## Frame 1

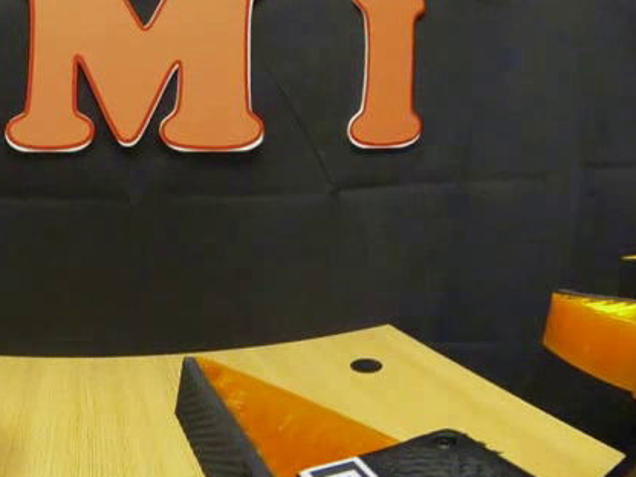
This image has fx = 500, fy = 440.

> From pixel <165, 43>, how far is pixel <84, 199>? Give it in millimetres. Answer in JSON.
{"value_mm": 257}
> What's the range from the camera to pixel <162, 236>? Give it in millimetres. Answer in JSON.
{"value_mm": 643}
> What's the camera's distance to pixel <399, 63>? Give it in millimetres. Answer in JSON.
{"value_mm": 707}
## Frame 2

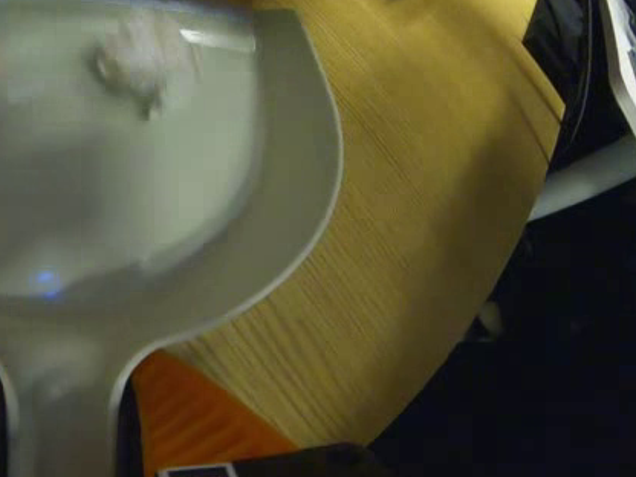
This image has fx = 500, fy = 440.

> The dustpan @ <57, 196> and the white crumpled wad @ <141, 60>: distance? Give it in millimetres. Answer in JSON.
{"value_mm": 62}
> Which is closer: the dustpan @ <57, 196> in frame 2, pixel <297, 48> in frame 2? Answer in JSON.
{"value": "dustpan @ <57, 196> in frame 2"}
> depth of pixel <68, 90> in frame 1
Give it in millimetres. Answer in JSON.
{"value_mm": 517}
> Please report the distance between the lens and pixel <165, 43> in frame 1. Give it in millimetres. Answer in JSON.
{"value_mm": 549}
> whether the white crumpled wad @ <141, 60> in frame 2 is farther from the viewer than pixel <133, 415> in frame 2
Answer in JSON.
{"value": true}
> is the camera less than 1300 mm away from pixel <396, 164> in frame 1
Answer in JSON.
{"value": true}
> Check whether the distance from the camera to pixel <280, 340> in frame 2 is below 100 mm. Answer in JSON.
{"value": false}
